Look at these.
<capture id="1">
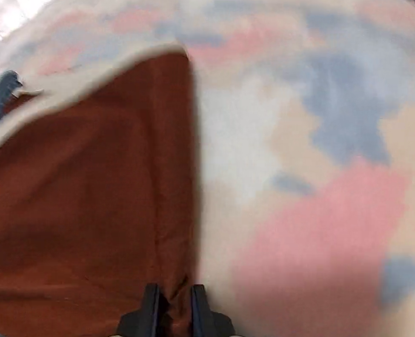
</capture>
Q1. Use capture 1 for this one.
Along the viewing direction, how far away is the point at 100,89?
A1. It's 0.193 m away.

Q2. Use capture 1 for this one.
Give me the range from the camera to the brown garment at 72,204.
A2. 0.141 m or so.

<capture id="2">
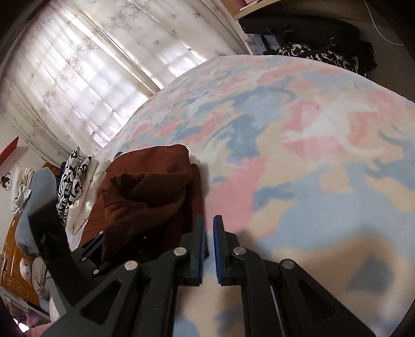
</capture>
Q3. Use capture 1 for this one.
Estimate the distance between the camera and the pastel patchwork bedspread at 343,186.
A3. It's about 0.121 m away.

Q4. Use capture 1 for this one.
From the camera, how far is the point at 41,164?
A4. Somewhere near 0.166 m.

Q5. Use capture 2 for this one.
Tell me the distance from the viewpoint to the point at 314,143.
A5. Maybe 0.154 m.

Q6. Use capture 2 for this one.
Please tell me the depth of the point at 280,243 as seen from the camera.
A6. That's 0.119 m.

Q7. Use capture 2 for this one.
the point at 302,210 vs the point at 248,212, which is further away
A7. That's the point at 248,212.

